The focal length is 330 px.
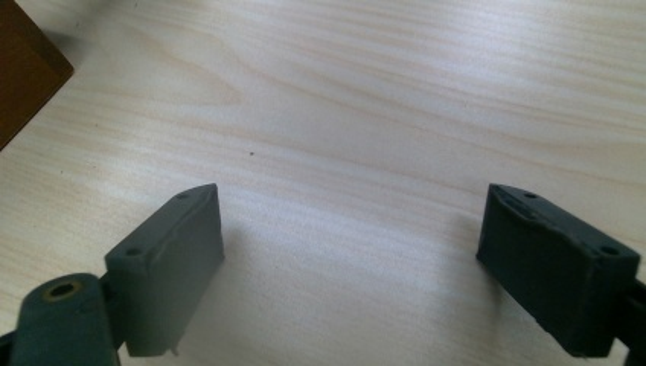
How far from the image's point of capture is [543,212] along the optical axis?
7.2cm

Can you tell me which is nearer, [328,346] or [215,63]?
[328,346]

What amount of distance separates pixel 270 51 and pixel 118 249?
108 mm

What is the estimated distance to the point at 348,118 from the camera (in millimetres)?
128

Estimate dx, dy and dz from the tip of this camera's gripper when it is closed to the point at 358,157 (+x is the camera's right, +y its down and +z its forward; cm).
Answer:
(0.4, -1.6, 0.8)

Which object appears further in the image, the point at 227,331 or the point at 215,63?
the point at 215,63

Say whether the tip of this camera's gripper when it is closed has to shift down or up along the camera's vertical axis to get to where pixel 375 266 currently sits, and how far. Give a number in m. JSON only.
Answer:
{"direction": "down", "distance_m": 0.020}

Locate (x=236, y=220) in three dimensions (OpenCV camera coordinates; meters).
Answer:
(-0.028, 0.013, 0.110)

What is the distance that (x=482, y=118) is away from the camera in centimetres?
12.9

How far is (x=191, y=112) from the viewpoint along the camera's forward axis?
12.9 centimetres

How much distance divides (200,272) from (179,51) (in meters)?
0.106

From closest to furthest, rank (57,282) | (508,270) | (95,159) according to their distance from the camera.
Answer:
(57,282) → (508,270) → (95,159)

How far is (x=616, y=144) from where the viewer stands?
0.408 feet

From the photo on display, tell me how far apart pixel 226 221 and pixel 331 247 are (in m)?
0.036

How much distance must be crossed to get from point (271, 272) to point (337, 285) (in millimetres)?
21

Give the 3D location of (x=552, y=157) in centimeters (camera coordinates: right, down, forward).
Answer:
(8.5, -0.9, 12.2)

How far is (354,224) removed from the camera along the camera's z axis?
0.110 meters

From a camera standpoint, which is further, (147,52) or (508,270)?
(147,52)

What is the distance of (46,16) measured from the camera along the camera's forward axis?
15.1 centimetres

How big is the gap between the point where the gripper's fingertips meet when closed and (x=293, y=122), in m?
0.039

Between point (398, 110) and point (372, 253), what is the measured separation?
0.058 meters

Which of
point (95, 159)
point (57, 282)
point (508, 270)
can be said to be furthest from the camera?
point (95, 159)

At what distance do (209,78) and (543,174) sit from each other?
0.438ft

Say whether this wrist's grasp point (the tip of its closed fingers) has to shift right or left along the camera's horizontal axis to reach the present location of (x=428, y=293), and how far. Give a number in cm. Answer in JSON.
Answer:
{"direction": "right", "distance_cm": 2.4}

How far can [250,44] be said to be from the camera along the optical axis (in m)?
0.144

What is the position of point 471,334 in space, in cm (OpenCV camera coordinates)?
(4.3, 4.4, 9.6)

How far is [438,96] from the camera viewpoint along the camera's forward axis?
0.133m
